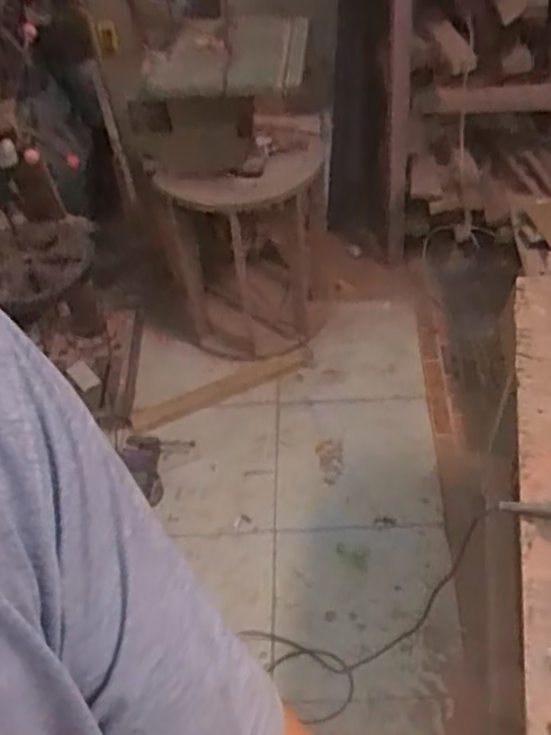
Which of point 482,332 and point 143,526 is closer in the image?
point 143,526

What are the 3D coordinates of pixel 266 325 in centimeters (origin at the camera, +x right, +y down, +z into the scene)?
(-2.2, -10.9, 201.9)

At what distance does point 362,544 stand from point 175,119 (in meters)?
0.991

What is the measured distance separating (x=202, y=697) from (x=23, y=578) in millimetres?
89

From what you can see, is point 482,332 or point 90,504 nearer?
point 90,504

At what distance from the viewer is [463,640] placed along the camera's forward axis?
1.346 m

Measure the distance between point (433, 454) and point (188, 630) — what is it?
5.077ft

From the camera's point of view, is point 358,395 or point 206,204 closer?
point 206,204

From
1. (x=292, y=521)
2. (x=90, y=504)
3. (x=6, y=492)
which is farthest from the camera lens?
(x=292, y=521)

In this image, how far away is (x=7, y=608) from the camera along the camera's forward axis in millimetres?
215

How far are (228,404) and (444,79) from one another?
910 millimetres

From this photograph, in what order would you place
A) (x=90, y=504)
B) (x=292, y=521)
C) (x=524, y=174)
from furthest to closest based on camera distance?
(x=524, y=174), (x=292, y=521), (x=90, y=504)

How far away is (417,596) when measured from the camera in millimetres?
1445

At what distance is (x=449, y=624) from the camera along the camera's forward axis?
137.0 centimetres

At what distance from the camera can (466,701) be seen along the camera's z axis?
4.237 ft

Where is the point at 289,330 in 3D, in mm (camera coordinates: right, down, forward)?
(43, -95, 1993)

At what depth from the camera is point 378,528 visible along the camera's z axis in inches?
61.82

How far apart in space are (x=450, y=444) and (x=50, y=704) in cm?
161.9

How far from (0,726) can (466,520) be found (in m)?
1.284

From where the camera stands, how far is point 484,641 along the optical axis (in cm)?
132.5

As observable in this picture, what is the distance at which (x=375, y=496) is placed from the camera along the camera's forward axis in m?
1.634

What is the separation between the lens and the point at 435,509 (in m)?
1.592

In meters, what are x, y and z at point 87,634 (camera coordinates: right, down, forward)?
(-0.066, 0.093, 0.248)
